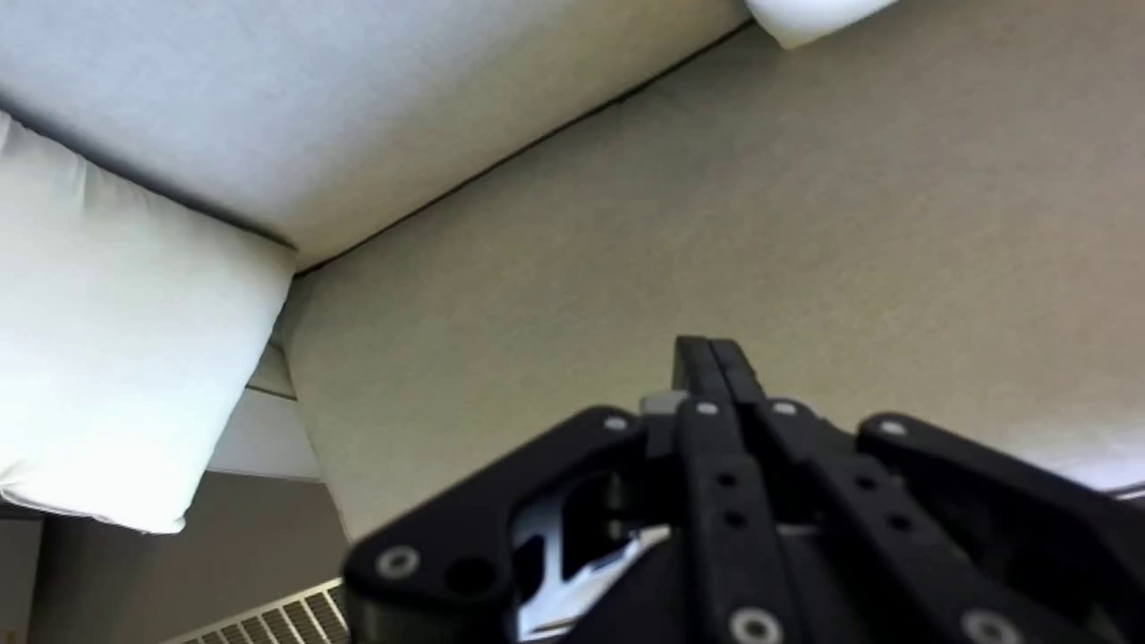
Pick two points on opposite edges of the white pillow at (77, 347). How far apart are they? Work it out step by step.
Actual size ≈ 23.4 cm
Endpoints: (9, 499), (149, 191)
Size in pixels = √((149 - 9)² + (499 - 191)²) = 338 px
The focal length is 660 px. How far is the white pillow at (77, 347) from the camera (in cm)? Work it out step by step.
Distance from the camera = focal length × actual size / size in pixels = 660 × 23.4 / 338 = 45.7 cm
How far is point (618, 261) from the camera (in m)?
0.58
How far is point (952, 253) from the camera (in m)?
0.48
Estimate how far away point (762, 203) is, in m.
0.53
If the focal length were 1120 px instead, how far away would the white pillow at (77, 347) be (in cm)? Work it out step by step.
Distance from the camera = focal length × actual size / size in pixels = 1120 × 23.4 / 338 = 77.5 cm
